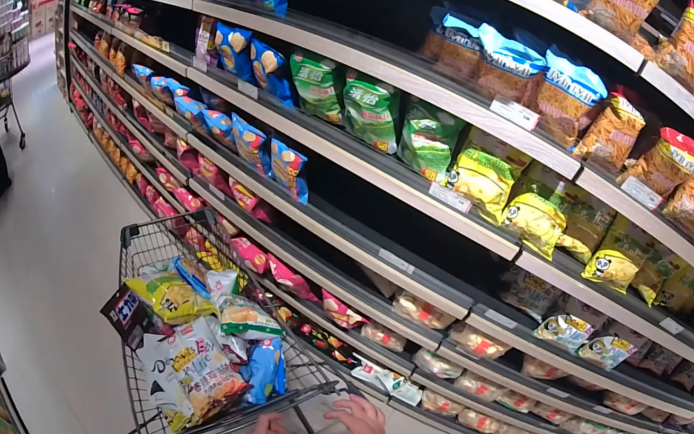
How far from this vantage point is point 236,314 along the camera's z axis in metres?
0.738

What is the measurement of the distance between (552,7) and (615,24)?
13.0 centimetres

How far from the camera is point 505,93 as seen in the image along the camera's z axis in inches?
20.74

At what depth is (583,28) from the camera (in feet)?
1.200

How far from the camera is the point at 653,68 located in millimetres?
327

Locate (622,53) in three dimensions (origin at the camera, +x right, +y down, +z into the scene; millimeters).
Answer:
(445, -276, 348)

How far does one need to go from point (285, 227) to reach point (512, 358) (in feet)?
2.995

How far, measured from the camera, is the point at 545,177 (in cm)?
61.2

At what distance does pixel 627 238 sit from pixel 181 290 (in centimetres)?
108.0

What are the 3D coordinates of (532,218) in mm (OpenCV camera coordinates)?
(403, 7, 635)

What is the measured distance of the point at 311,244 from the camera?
1156 millimetres

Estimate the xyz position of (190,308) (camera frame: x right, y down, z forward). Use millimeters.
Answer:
(-387, 219, 708)

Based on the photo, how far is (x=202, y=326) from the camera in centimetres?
69.5

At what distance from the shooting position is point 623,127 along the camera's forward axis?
1.410ft

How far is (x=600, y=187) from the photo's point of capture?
49.5 centimetres
